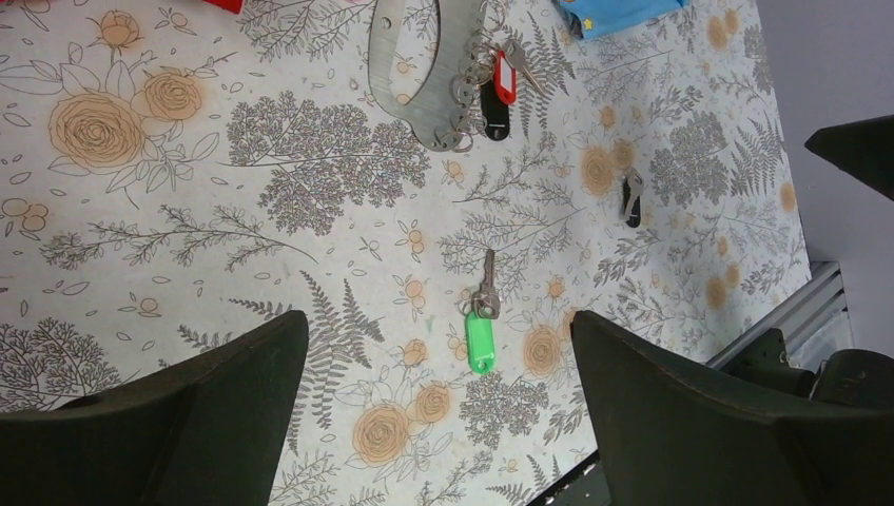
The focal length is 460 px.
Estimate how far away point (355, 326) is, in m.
0.295
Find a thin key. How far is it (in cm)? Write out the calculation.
Location: (485, 299)
Edge pixels: (486, 252), (486, 318)
Span in pixels = 318 - 252 = 66 px
Real span: about 5.1 cm
Depth = focal length * real span / span in pixels = 460 * 5.1 / 66 = 35.5 cm
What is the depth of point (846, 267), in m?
0.659
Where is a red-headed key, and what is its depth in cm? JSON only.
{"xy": [504, 76], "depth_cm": 36.1}
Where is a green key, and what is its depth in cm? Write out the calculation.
Location: (479, 331)
Edge pixels: (477, 317), (483, 373)
Span in pixels = sqrt((483 - 477)^2 + (373 - 317)^2) = 56 px
Real span: about 4.4 cm
Depth = focal length * real span / span in pixels = 460 * 4.4 / 56 = 36.1 cm
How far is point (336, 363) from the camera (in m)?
0.288
